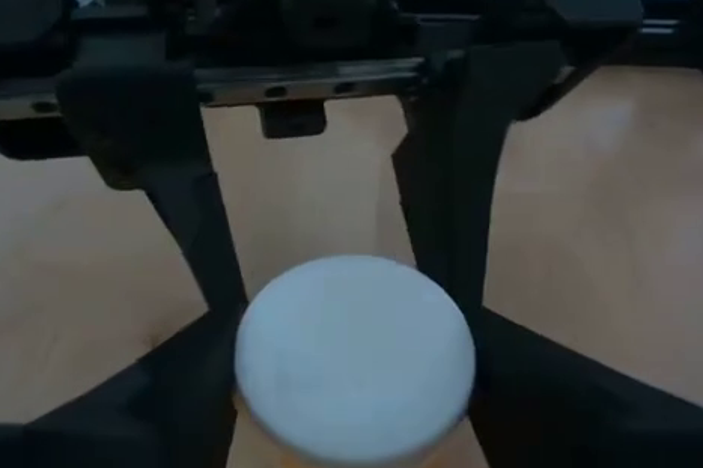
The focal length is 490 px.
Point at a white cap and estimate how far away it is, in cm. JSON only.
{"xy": [255, 346], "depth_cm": 9.1}
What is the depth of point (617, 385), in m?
0.07
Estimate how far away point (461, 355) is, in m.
0.09
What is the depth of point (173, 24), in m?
0.12
